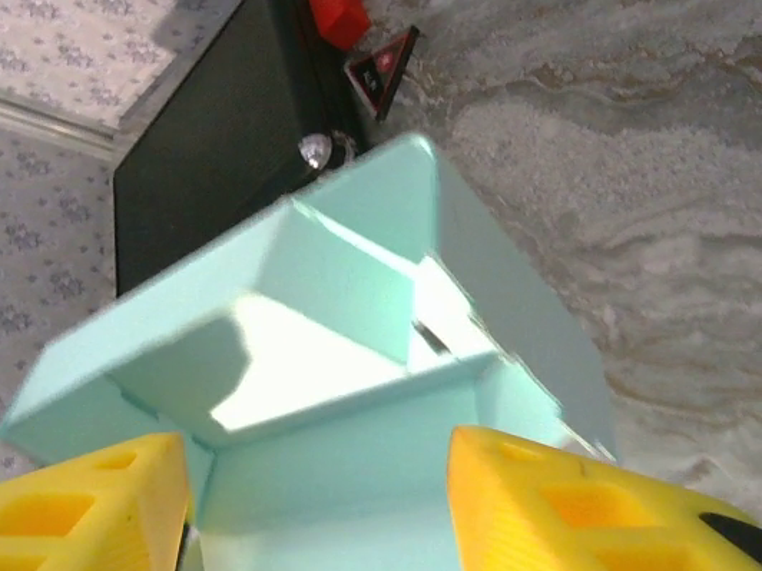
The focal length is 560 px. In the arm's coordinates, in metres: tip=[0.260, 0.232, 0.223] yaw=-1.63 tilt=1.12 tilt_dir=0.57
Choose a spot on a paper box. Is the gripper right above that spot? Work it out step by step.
Paper box: pixel (368, 318)
Spot straight below the gripper: (726, 453)
Error right in the image ≈ -0.028 m
Error up in the image ≈ 0.035 m
Image right, in the arm's axes = (cos(yaw), sin(yaw)) = (cos(-1.63), sin(-1.63)) = (-0.059, -0.998)
Image up, in the arm's axes = (-sin(yaw), cos(yaw)) = (0.998, -0.059)
Move = error right × image right + error up × image up = -0.028 × (-0.059, -0.998) + 0.035 × (0.998, -0.059) = (0.037, 0.026) m
Goal = tip + move = (0.260, 0.232) + (0.037, 0.026) = (0.297, 0.258) m
Distance to move = √(0.037² + 0.026²) = 0.045 m
Lined up (within 0.02 m)? 0.045 ≥ 0.02, so no
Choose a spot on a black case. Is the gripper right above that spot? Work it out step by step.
Black case: pixel (218, 156)
Spot straight below the gripper: (726, 453)
Error right in the image ≈ -0.266 m
Error up in the image ≈ 0.227 m
Image right, in the arm's axes = (cos(yaw), sin(yaw)) = (cos(-1.63), sin(-1.63)) = (-0.059, -0.998)
Image up, in the arm's axes = (-sin(yaw), cos(yaw)) = (0.998, -0.059)
Move = error right × image right + error up × image up = -0.266 × (-0.059, -0.998) + 0.227 × (0.998, -0.059) = (0.242, 0.252) m
Goal = tip + move = (0.260, 0.232) + (0.242, 0.252) = (0.502, 0.484) m
Distance to move = √(0.242² + 0.252²) = 0.349 m
Lined up (within 0.02 m)? 0.349 ≥ 0.02, so no
